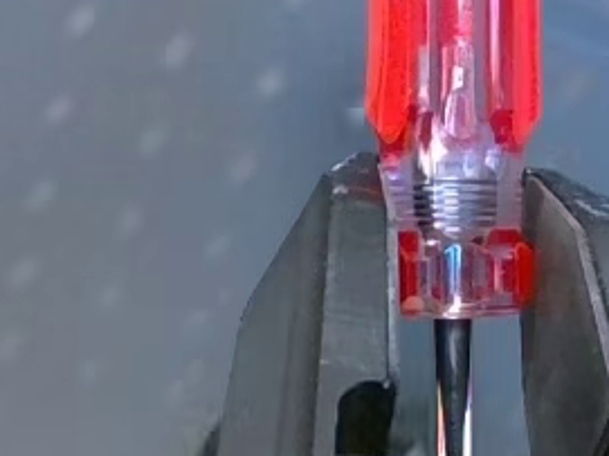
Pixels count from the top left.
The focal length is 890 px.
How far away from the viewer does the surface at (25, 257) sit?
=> 254 mm or so.
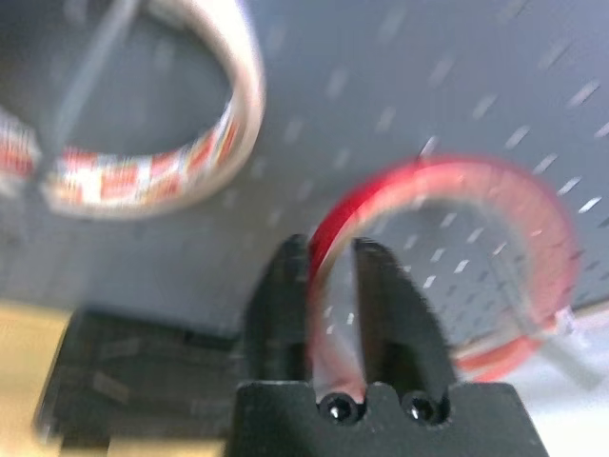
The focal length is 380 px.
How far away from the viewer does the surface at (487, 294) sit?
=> 286 mm or so.
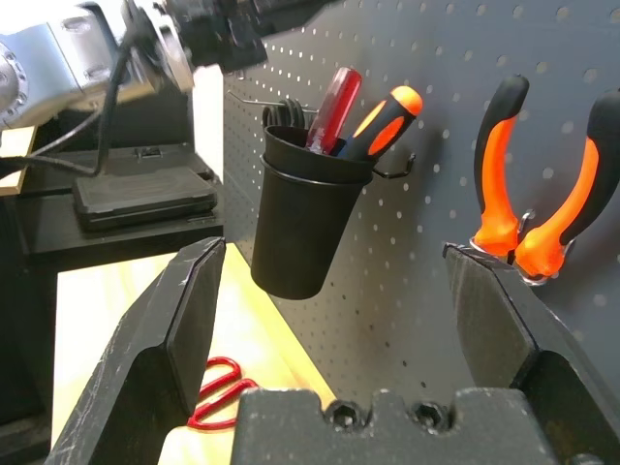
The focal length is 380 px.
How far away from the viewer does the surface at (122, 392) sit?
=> 70 mm or so.
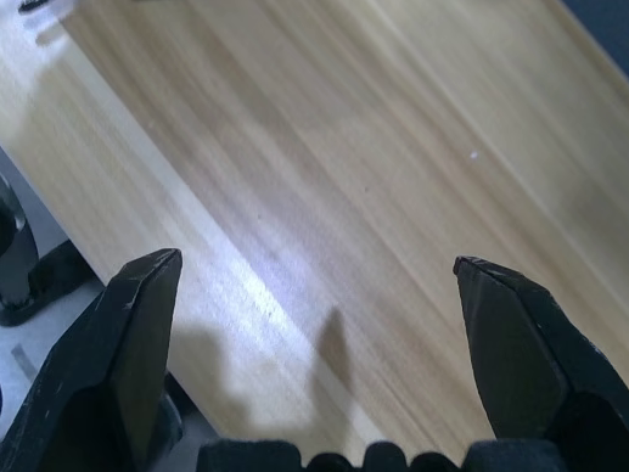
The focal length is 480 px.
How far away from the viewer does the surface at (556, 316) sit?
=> 95 mm or so.
